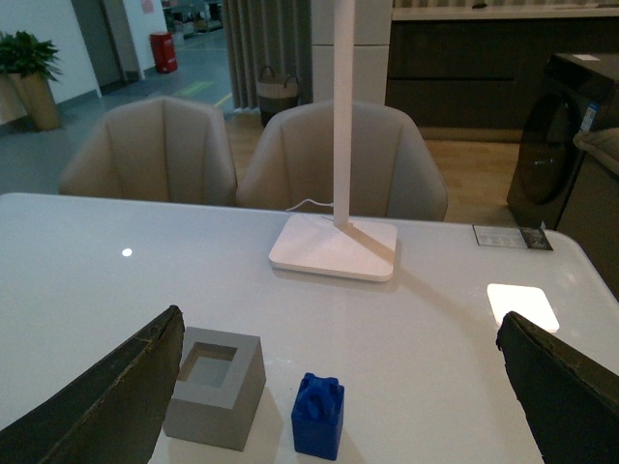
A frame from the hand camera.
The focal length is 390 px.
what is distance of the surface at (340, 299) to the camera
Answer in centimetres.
62.0cm
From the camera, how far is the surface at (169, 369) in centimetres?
9.0cm
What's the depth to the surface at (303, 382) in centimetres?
38.2cm
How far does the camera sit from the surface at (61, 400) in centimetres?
6.6cm
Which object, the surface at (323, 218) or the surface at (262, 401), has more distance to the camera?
The surface at (323, 218)
